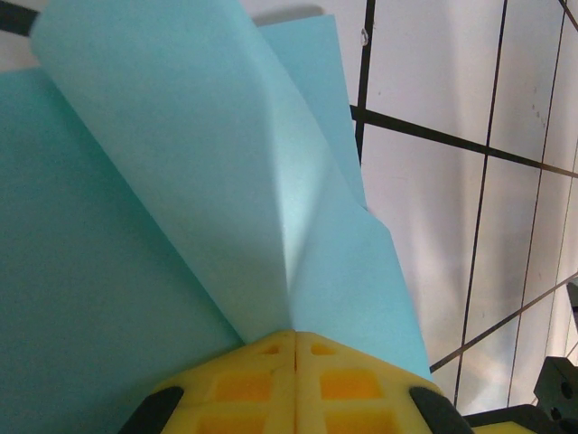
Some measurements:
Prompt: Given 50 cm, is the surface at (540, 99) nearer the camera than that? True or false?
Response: true

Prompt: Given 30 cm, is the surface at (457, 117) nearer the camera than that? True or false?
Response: true

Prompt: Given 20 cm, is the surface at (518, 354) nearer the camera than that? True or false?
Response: false

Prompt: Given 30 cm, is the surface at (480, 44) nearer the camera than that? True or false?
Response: true

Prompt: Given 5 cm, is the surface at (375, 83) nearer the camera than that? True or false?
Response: false

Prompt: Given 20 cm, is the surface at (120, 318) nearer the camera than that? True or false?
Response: true

